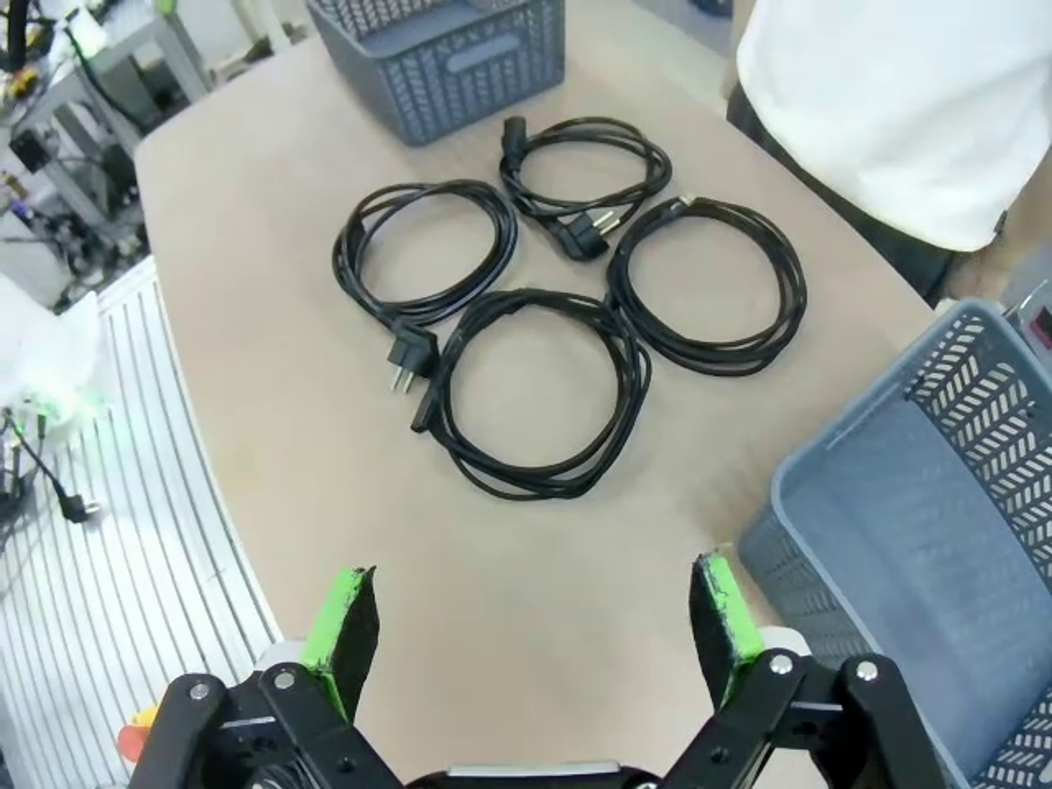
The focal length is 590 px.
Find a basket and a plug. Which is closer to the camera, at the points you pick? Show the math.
Basket: pixel (899, 543), depth ≈ 36.8 cm
Plug: pixel (415, 354), depth ≈ 43.7 cm
Compare the depths: 36.8 < 43.7
Closer: basket
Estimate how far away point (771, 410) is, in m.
0.425
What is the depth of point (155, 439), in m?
0.633
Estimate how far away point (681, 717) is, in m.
0.344
